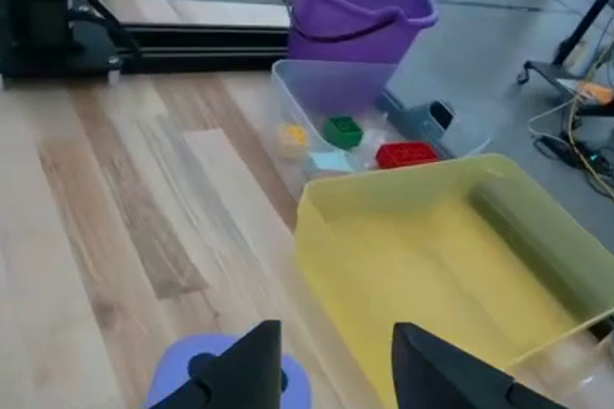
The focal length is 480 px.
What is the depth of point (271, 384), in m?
0.086
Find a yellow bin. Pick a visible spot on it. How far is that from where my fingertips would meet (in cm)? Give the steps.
Where the fingertips would meet: pixel (340, 339), depth ~ 10.9 cm
Yellow bin: pixel (442, 247), depth ~ 46.5 cm
Ahead = object depth - fingertip depth = 46.5 - 10.9 = 35.6 cm
Right of the fingertips ~ 13.3 cm
Down from the fingertips ~ -2.9 cm
Total distance = sqrt(ahead**2 + right**2 + down**2) = sqrt(35.6**2 + 13.3**2 + (-2.9)**2) = 38.1 cm
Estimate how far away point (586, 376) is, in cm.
40.5
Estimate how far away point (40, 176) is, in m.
0.384
